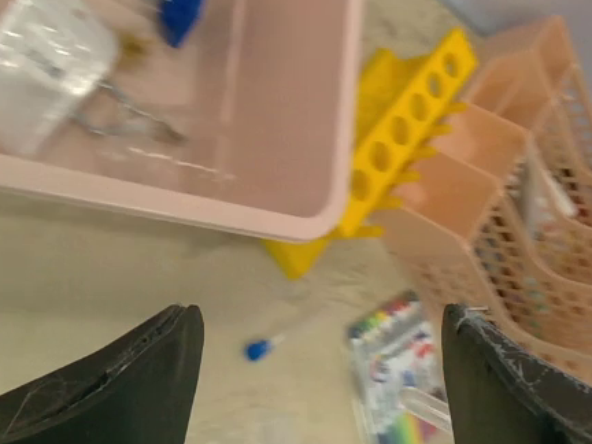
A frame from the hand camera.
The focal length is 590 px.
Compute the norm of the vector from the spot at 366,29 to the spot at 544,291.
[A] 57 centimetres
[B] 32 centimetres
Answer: B
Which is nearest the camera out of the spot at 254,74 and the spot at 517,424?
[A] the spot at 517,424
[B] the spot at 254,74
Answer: A
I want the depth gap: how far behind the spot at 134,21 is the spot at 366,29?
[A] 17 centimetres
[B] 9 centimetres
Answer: A
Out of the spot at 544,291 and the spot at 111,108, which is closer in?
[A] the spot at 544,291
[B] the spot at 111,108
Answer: B
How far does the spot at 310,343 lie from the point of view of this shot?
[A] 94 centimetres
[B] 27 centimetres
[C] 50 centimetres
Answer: C
